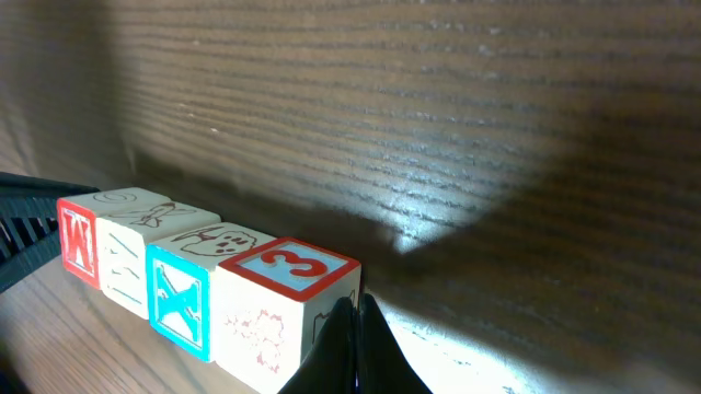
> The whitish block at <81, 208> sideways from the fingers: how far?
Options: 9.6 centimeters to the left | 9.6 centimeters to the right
9.6 centimeters to the left
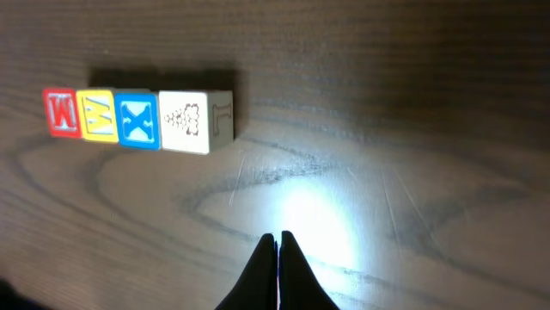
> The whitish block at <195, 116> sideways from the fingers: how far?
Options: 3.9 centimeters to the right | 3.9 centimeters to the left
3.9 centimeters to the left
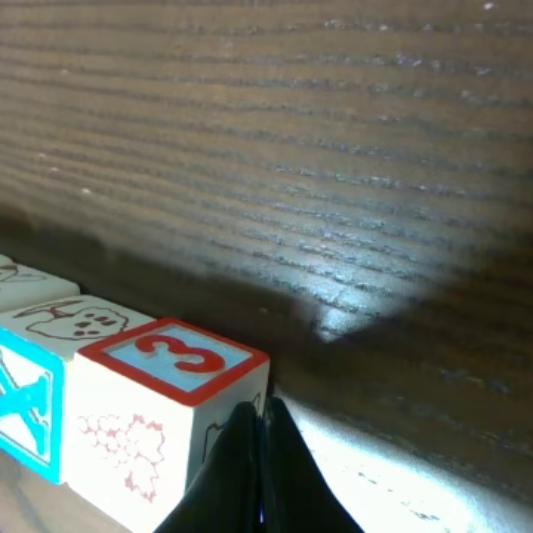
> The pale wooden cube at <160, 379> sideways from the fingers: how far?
1.6 centimeters to the left
